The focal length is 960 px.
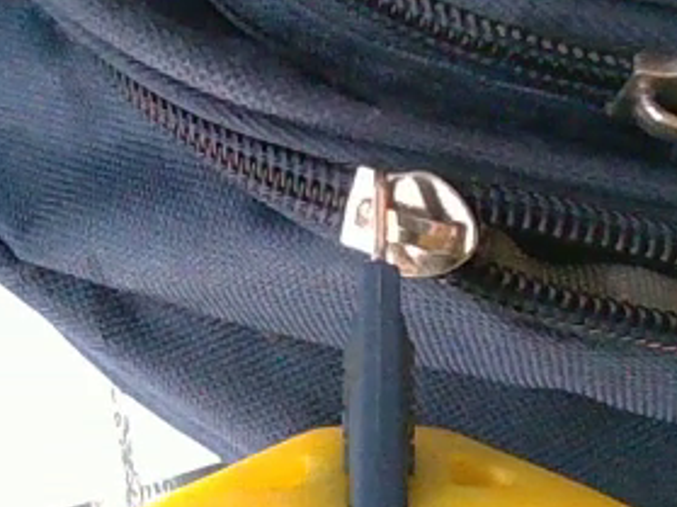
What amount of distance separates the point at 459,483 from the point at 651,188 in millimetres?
35

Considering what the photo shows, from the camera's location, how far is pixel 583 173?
9.3 cm

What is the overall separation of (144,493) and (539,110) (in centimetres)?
17.7

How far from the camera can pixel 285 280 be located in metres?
0.113

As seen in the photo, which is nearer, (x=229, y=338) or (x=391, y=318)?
(x=391, y=318)

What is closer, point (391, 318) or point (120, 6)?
point (391, 318)

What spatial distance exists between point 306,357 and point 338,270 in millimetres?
23

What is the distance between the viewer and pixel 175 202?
0.382 ft

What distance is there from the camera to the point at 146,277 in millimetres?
122

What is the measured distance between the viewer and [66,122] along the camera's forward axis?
0.122 meters

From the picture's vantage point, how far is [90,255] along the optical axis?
0.124 meters

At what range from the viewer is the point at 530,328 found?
95 mm

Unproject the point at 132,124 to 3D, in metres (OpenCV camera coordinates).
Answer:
(-0.025, -0.016, 0.116)

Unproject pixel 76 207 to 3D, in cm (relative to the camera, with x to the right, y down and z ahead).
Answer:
(-3.3, -0.6, 12.3)

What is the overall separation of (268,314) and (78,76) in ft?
0.127

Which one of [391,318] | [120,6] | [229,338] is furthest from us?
[229,338]

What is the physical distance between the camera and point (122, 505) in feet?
0.805

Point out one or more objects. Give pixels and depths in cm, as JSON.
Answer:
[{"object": "silver zipper slider", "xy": [408, 217], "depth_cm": 8.6}]
